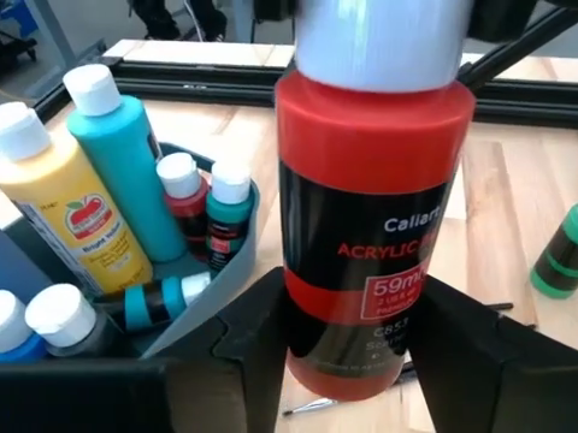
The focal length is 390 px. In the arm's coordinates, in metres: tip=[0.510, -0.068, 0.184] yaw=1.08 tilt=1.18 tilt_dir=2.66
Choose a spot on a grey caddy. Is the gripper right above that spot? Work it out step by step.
Grey caddy: pixel (206, 295)
Spot straight below the gripper: below the image
Gap right in the image ≈ -0.085 m
Gap up in the image ≈ 0.089 m
Image right, in the arm's axes = (cos(yaw), sin(yaw)) = (cos(1.08), sin(1.08)) = (0.471, 0.882)
Image up, in the arm's axes = (-sin(yaw), cos(yaw)) = (-0.882, 0.471)
Move = gap right × image right + gap up × image up = -0.085 × (0.471, 0.882) + 0.089 × (-0.882, 0.471) = (-0.119, -0.033) m
Goal = tip + move = (0.510, -0.068) + (-0.119, -0.033) = (0.391, -0.101) m
Length of the move = √((-0.119)² + (-0.033)²) = 0.123 m
Lined up (within 0.02 m)? 0.123 ≥ 0.02, so no
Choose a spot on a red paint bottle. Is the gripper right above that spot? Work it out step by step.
Red paint bottle: pixel (375, 229)
Spot straight below the gripper: below the image
Gap right in the image ≈ 0.002 m
Gap up in the image ≈ -0.018 m (measured parallel to the ground, though from here the point appears above the landing spot)
Image right, in the arm's axes = (cos(yaw), sin(yaw)) = (cos(1.08), sin(1.08)) = (0.471, 0.882)
Image up, in the arm's axes = (-sin(yaw), cos(yaw)) = (-0.882, 0.471)
Move = gap right × image right + gap up × image up = 0.002 × (0.471, 0.882) + (-0.018) × (-0.882, 0.471) = (0.017, -0.007) m
Goal = tip + move = (0.510, -0.068) + (0.017, -0.007) = (0.527, -0.075) m
Length of the move = √(0.017² + (-0.007)²) = 0.018 m
Lined up (within 0.02 m)? 0.018 < 0.02, so yes
